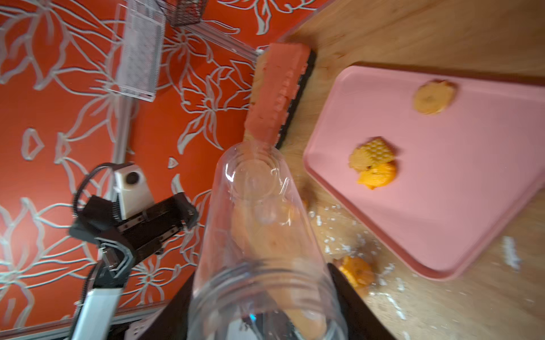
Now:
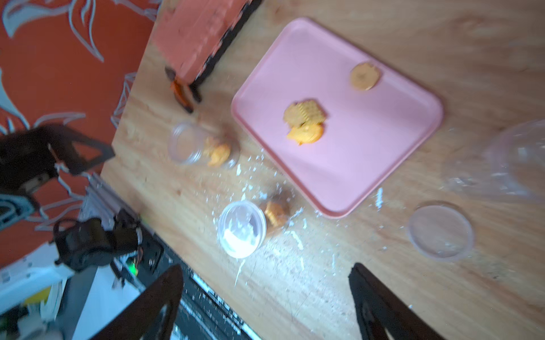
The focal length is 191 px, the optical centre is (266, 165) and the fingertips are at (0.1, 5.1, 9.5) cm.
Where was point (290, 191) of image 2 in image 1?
[374, 242]
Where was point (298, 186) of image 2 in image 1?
[380, 238]
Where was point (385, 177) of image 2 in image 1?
[510, 219]
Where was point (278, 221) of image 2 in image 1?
[359, 280]
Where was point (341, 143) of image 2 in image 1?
[424, 181]
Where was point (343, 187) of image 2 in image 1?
[444, 237]
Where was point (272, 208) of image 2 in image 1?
[350, 264]
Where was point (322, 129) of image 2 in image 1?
[395, 168]
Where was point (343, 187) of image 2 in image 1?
[443, 236]
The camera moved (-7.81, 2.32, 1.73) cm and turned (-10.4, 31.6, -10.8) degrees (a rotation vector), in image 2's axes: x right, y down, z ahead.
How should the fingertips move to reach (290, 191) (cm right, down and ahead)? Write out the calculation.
Match in image 1: (374, 242)
Lens distortion: small
With the camera's turn undone = (374, 242) rotated by (10.4, -31.6, 10.8) degrees = (247, 204)
Parallax in x = 247 - 290 = -43 px
Pixels from centre = 247 - 266 = -19 px
Depth = (focal length * move right - pixels from centre * move ahead) / parallax = (191 * (-7.81) - (-19) * 1.73) / (-43) = (-1491.71 - (-32.87)) / (-43) = -1458.84 / (-43) = 33.9 cm
Right of the camera ≈ 4.3 cm
Down from the camera ≈ 4.2 cm
Offset = (right, down, depth) - fingertips = (4.3, 4.2, 33.9) - (0.1, 5.1, 9.5) = (4.2, -0.9, 24.4) cm
Between the fingers? no
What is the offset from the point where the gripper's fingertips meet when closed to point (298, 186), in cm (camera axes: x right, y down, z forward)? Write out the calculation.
Match in image 1: (380, 238)
Lens distortion: small
With the camera's turn undone = (380, 238) rotated by (10.4, -31.6, 10.8) degrees = (252, 201)
Parallax in x = 252 - 298 = -46 px
Pixels from centre = 252 - 266 = -14 px
Depth = (focal length * move right - pixels from centre * move ahead) / parallax = (191 * (-7.81) - (-14) * 1.73) / (-46) = (-1491.71 - (-24.22)) / (-46) = -1467.49 / (-46) = 31.9 cm
Right of the camera ≈ 5.3 cm
Down from the camera ≈ 3.2 cm
Offset = (right, down, depth) - fingertips = (5.3, 3.2, 31.9) - (0.1, 5.1, 9.5) = (5.2, -1.9, 22.4) cm
Between the fingers? no
